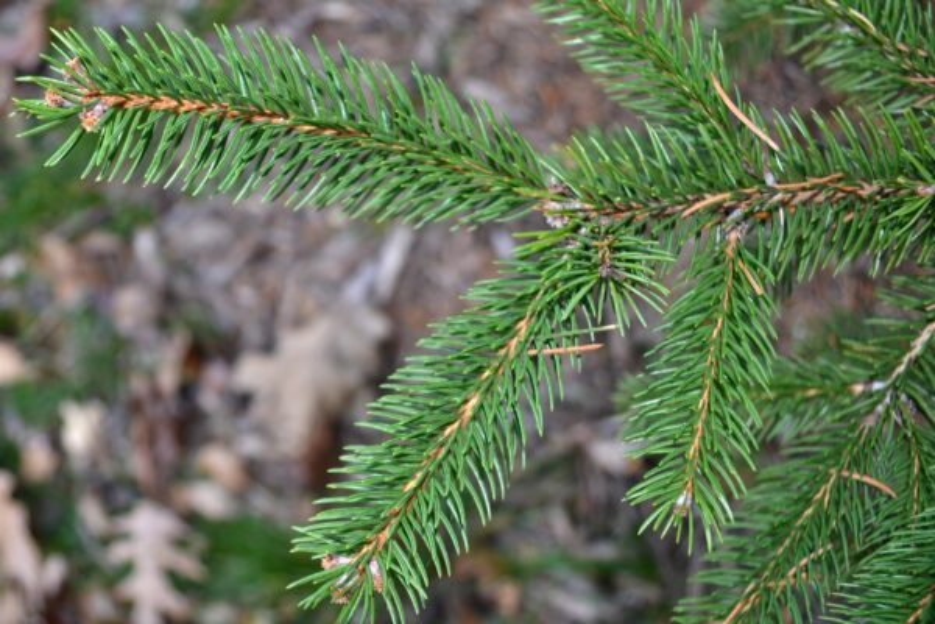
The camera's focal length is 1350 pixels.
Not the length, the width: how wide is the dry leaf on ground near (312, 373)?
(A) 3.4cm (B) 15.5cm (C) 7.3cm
C
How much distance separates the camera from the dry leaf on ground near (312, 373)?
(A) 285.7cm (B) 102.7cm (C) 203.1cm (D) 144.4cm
B
